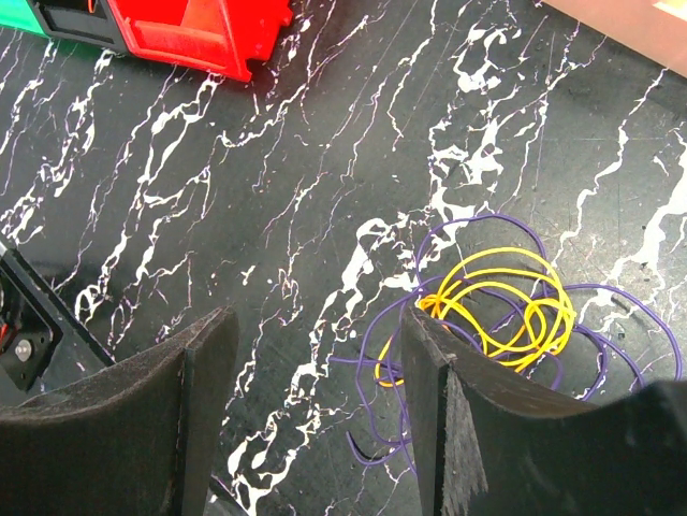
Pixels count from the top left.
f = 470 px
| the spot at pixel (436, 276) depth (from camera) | 276 mm. |
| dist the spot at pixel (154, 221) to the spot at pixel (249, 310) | 121 mm. |
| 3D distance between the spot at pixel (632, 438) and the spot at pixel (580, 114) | 257 mm. |
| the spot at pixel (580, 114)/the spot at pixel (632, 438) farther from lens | The spot at pixel (580, 114). |
